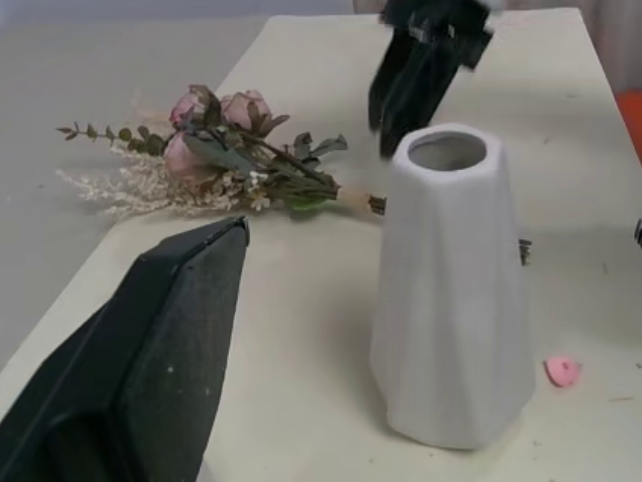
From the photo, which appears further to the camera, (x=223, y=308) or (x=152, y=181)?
(x=152, y=181)

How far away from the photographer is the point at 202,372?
8.4 cm

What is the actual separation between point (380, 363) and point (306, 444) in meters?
0.053

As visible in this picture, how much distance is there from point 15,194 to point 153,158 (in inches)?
4.31

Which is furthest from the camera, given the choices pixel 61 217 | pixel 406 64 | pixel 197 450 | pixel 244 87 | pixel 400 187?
pixel 244 87

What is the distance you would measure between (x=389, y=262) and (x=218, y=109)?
0.730 ft

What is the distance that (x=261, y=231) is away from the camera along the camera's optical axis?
0.416 meters

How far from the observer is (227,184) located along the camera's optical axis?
16.53 inches

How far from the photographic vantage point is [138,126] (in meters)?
0.541

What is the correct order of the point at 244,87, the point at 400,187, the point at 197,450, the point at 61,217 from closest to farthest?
the point at 197,450 → the point at 400,187 → the point at 61,217 → the point at 244,87

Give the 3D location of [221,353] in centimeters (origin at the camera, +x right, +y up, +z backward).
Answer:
(-1.5, -1.7, -9.3)

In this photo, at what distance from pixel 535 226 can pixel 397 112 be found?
0.120m

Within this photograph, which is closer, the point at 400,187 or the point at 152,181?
the point at 400,187

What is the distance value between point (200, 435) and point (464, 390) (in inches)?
7.48

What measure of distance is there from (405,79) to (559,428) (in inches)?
8.04

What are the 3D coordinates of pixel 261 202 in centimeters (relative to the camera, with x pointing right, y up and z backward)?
(-4.0, 2.7, -41.6)

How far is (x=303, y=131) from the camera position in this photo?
1.657 feet

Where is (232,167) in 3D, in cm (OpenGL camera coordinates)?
(-5.9, 5.0, -41.0)

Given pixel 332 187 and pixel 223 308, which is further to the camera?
pixel 332 187

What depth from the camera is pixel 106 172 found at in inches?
19.51

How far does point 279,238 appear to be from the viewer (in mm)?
407

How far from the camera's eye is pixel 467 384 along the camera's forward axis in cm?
25.2

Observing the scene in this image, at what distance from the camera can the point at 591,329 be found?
31.0cm
